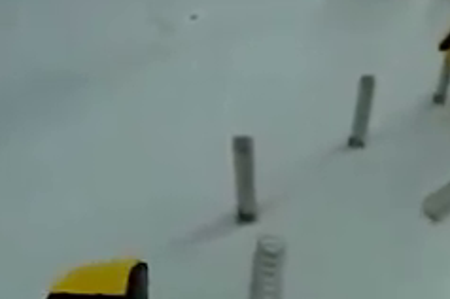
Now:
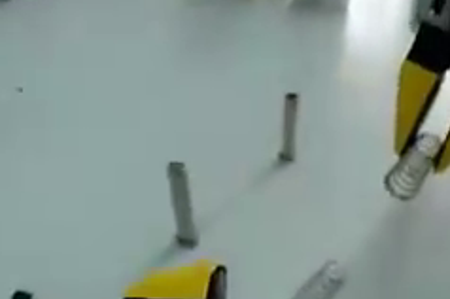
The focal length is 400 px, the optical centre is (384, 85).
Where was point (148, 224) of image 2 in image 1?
[321, 127]
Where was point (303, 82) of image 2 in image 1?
out of view
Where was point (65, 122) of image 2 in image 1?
[241, 46]
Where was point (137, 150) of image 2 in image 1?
[309, 76]
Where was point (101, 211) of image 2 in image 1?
[279, 113]
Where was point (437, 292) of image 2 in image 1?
out of view
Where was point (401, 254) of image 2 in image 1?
out of view
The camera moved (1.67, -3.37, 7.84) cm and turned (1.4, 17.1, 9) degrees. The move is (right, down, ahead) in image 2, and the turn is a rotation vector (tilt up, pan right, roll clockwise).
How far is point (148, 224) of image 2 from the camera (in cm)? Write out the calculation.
In image 1: (321, 127)
Lens distortion: too large to triangulate
Estimated depth ≈ 22.1 cm
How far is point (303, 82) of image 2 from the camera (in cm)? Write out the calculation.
In image 1: out of view, so can't triangulate
Estimated depth ≈ 47.2 cm
